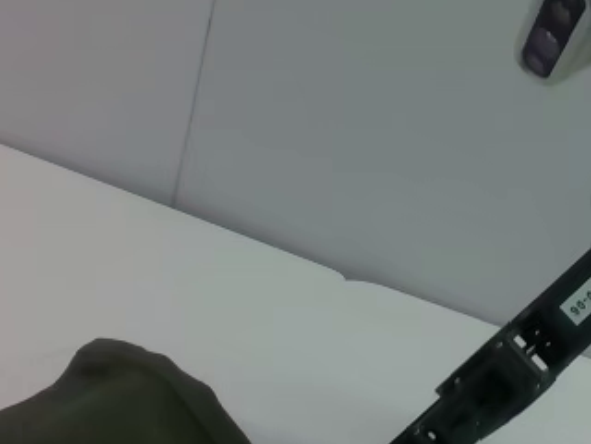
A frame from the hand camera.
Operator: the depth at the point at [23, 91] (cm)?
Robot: Approximately 107.0 centimetres.
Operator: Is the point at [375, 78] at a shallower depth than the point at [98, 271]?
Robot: Nope.
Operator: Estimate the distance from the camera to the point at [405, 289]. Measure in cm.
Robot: Approximately 89.5 centimetres.
